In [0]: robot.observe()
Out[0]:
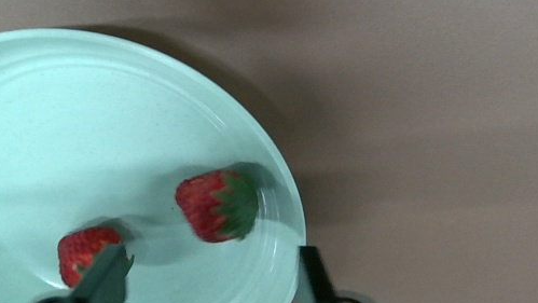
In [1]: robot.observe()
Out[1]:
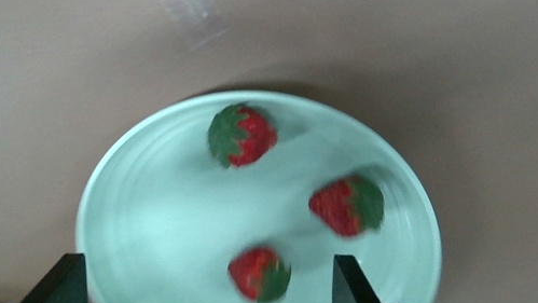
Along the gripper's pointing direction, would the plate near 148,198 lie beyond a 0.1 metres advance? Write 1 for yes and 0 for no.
0
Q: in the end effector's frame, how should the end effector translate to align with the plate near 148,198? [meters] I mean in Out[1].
About 0.04 metres left and 0.00 metres up.
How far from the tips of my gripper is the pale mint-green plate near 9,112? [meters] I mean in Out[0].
Distance is 0.11 metres.
